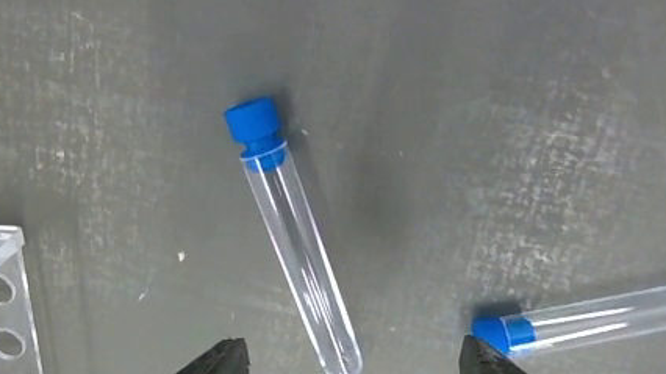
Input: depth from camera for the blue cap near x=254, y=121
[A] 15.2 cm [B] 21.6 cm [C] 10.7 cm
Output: A
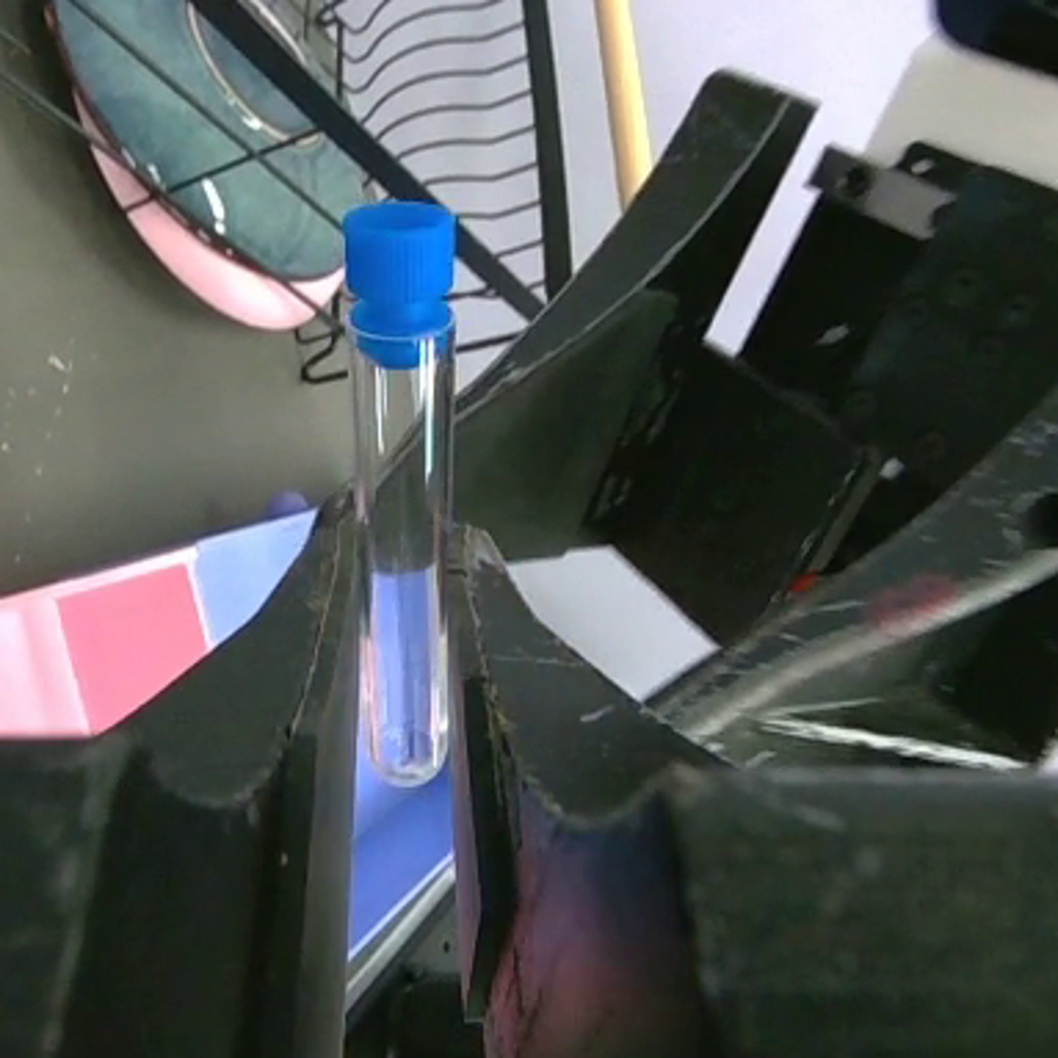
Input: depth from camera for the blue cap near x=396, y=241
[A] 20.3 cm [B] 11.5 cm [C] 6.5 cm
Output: B
